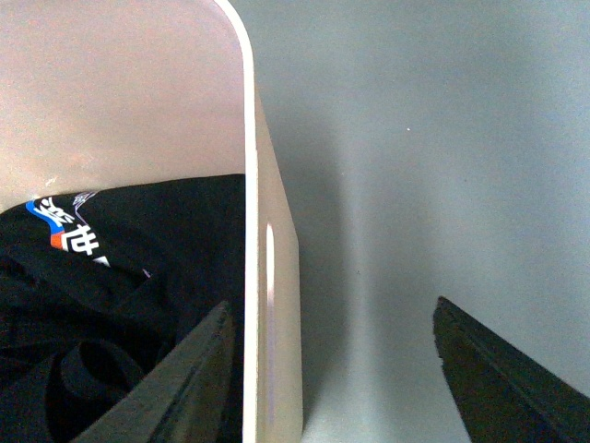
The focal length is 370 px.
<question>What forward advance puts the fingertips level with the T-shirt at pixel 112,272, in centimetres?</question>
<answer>15.5</answer>
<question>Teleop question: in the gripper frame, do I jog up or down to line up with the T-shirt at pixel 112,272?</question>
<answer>down</answer>
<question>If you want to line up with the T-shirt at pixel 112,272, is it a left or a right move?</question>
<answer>left</answer>
